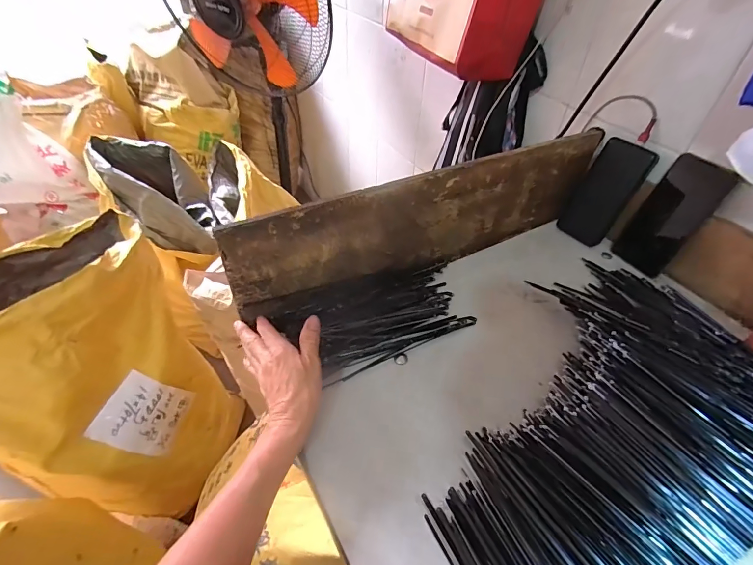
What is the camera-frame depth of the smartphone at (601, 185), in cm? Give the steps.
Opposite edges: (637, 144), (573, 238)
Real size across the view ≈ 17.8 cm
Size in pixels = √((637 − 573)² + (238 − 144)²) = 114 px
Focal length ≈ 390 px
Depth = focal length × real size / size in pixels = 390 × 17.8 / 114 = 60.9 cm
